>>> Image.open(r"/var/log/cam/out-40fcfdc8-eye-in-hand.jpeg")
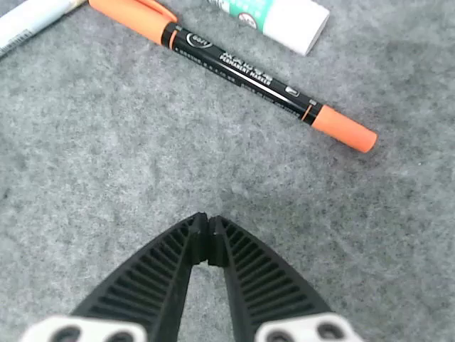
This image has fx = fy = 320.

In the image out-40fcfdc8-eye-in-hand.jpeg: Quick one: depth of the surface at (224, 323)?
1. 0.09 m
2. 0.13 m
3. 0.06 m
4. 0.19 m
2. 0.13 m

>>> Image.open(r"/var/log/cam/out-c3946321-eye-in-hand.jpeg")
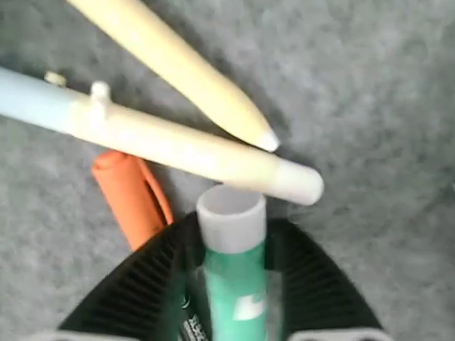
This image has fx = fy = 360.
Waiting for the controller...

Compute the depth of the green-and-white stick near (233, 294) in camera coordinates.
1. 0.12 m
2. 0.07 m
1. 0.12 m

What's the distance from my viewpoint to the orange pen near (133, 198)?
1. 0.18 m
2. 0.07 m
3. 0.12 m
3. 0.12 m

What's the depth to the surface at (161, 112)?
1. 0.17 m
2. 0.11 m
2. 0.11 m

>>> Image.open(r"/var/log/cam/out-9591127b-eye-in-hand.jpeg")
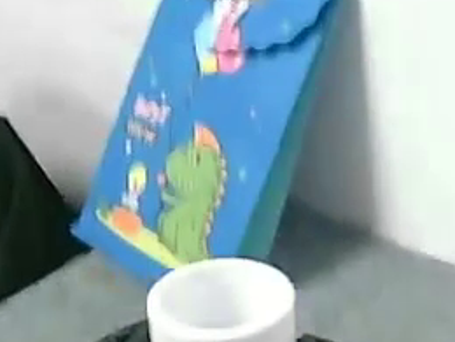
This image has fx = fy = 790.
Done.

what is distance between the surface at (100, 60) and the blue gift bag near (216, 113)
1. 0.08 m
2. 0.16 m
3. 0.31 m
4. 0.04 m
3. 0.31 m

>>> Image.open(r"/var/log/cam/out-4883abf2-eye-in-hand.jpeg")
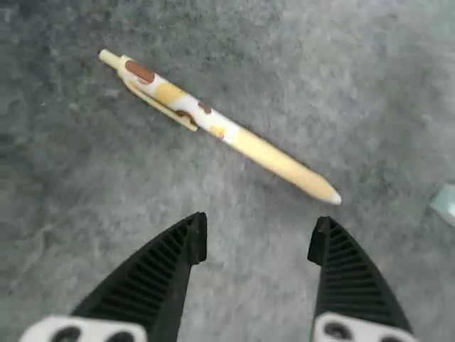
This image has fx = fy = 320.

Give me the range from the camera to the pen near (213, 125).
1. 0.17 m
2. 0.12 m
1. 0.17 m

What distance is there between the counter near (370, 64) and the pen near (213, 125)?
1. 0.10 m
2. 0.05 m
1. 0.10 m

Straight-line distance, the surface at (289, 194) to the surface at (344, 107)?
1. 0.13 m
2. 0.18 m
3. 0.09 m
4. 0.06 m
4. 0.06 m

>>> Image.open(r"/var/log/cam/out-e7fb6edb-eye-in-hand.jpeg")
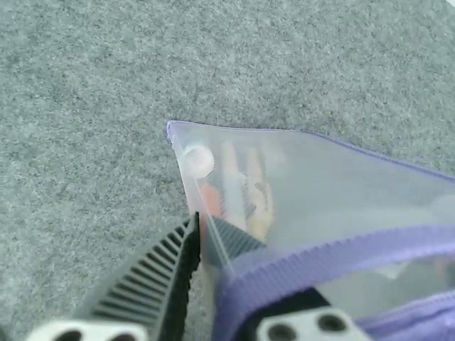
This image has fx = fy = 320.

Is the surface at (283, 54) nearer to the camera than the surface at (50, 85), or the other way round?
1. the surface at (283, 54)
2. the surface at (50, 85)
2. the surface at (50, 85)

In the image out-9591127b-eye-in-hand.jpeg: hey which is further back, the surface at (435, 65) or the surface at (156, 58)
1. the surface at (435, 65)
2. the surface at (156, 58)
2. the surface at (156, 58)

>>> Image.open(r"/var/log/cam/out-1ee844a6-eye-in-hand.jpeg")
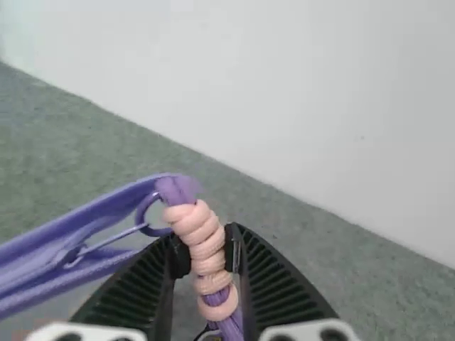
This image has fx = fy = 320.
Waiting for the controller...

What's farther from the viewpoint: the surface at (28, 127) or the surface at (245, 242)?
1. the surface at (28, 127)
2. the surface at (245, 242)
1. the surface at (28, 127)

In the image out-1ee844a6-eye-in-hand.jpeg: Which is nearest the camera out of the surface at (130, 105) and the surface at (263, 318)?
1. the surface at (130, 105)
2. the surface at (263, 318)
2. the surface at (263, 318)

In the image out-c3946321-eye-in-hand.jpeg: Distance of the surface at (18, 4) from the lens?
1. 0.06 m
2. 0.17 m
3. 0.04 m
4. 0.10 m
4. 0.10 m

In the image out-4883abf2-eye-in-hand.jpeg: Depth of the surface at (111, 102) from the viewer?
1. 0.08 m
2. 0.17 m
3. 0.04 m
2. 0.17 m

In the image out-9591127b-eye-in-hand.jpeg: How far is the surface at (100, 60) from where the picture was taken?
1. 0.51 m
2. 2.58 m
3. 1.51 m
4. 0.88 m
4. 0.88 m

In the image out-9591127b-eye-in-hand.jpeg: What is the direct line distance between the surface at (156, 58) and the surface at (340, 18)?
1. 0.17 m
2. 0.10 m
1. 0.17 m

